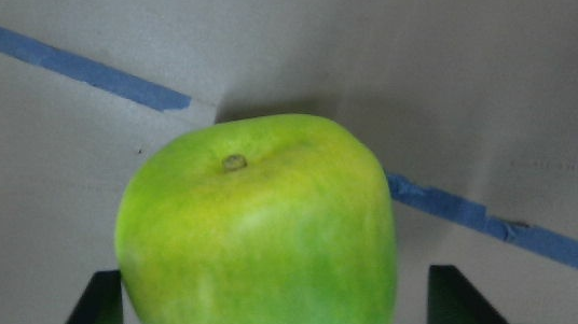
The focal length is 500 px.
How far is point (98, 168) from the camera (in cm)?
20.2
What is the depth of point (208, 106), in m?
0.18
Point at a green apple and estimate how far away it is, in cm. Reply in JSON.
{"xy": [256, 241], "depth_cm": 11.5}
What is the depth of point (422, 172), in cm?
17.2
